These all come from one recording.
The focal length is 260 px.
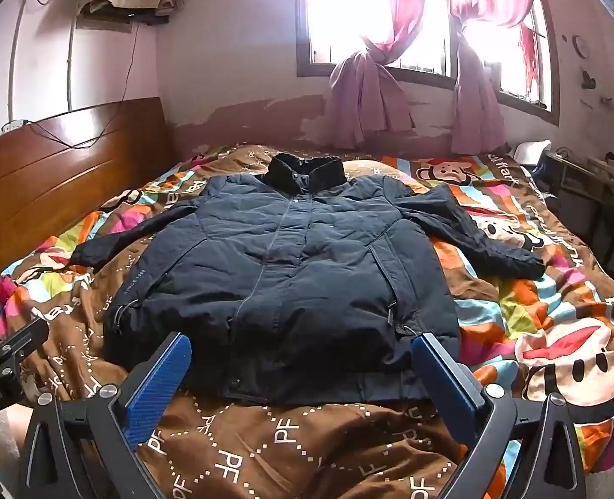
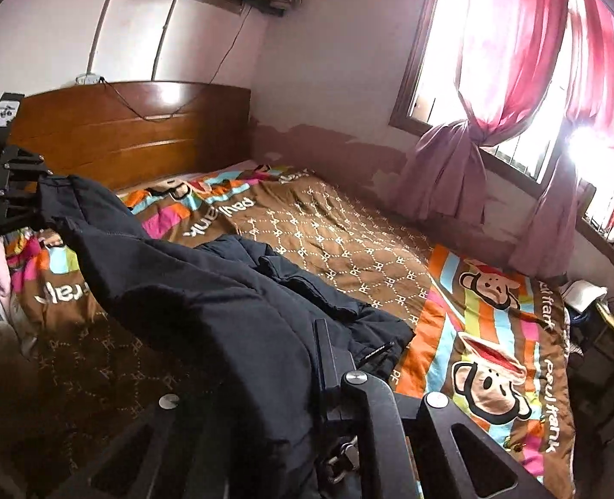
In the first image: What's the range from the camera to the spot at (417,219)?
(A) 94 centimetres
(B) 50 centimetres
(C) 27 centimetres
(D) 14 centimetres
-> B
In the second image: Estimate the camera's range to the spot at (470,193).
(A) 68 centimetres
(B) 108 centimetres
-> B
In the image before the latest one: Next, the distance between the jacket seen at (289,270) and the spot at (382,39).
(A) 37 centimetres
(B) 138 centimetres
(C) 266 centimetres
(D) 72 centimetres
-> B
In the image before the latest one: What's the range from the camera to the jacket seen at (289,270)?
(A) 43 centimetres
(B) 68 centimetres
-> A
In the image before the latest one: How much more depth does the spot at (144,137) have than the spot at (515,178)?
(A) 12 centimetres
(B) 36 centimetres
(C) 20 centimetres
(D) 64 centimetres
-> C
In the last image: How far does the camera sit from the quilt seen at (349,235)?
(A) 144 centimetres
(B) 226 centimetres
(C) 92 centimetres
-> C
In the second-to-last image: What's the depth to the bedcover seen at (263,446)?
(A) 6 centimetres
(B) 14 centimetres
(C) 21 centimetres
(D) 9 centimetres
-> C
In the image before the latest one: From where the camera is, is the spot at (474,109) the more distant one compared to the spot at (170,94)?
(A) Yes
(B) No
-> B
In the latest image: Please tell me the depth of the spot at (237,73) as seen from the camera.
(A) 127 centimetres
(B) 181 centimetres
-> A
